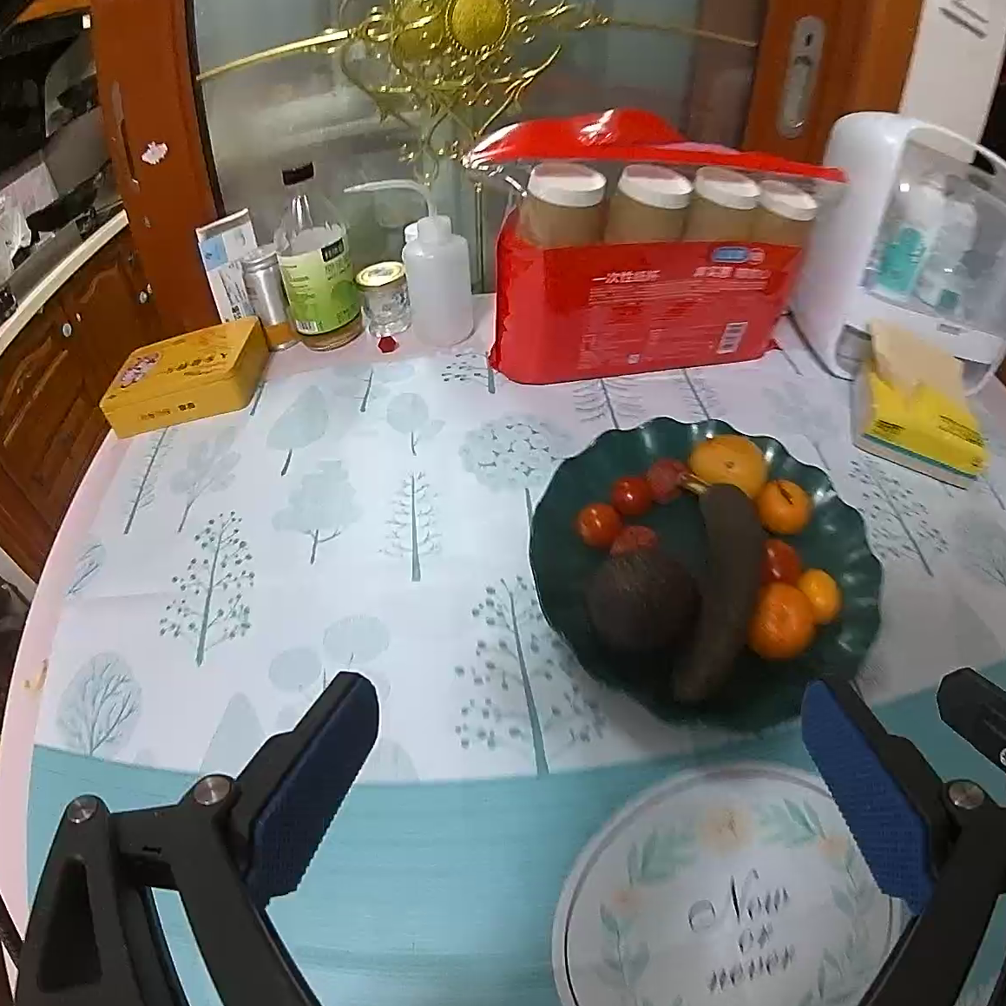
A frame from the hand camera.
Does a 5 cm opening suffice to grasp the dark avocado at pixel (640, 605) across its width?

Nope.

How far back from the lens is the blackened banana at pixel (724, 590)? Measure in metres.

0.287 m.

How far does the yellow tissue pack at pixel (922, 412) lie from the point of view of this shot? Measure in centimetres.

40.0 cm.

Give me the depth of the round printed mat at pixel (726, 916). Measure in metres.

0.222 m.

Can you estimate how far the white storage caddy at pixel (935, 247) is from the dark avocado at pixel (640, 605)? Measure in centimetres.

52.5 cm.

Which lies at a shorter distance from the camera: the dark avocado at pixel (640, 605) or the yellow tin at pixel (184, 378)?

The dark avocado.

